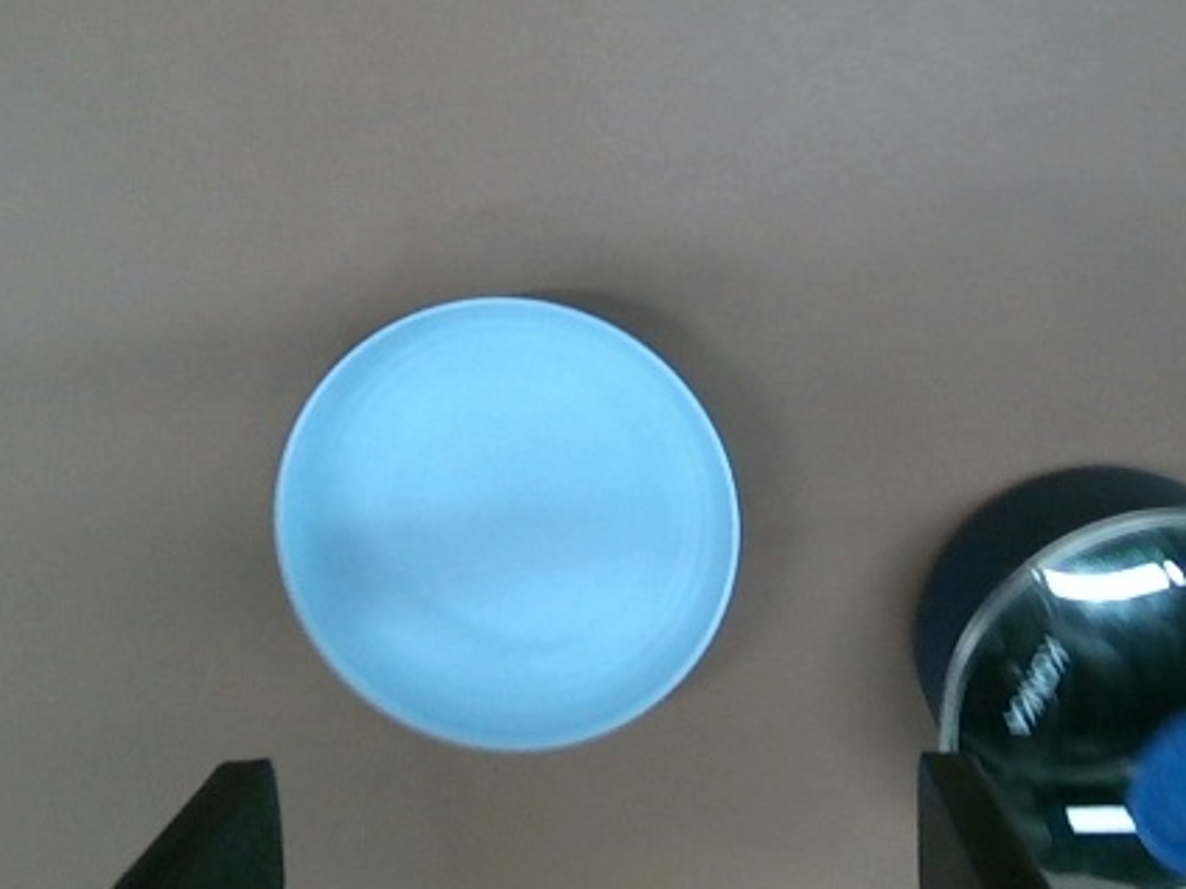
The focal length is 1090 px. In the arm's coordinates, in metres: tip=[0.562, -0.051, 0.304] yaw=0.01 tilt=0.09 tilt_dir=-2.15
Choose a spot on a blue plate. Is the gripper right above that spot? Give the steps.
Blue plate: pixel (508, 523)
Spot straight below the gripper: (672, 390)
Error right in the image ≈ -0.074 m
Error up in the image ≈ -0.061 m
Image right, in the arm's axes = (cos(yaw), sin(yaw)) = (cos(0.01), sin(0.01)) = (1.000, 0.010)
Image up, in the arm's axes = (-sin(yaw), cos(yaw)) = (-0.010, 1.000)
Move = error right × image right + error up × image up = -0.074 × (1.000, 0.010) + (-0.061) × (-0.010, 1.000) = (-0.073, -0.062) m
New position = tip + move = (0.562, -0.051) + (-0.073, -0.062) = (0.489, -0.113) m
Length of the move = √((-0.073)² + (-0.062)²) = 0.096 m
Lined up (within 0.02 m)? 0.096 ≥ 0.02, so no
